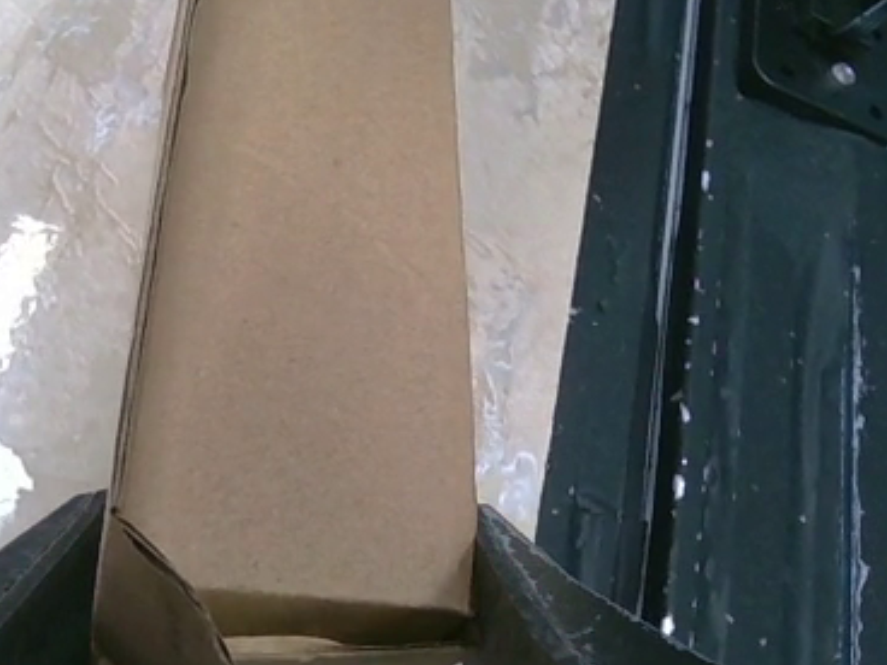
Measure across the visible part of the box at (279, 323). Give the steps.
True size: about 4.9 cm
Edge pixels: (140, 305), (467, 348)
Size in the image = sqrt((467 - 140)^2 + (348 - 305)^2) = 330 px
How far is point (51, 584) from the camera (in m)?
0.110
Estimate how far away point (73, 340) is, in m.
0.239
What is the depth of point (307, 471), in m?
0.125
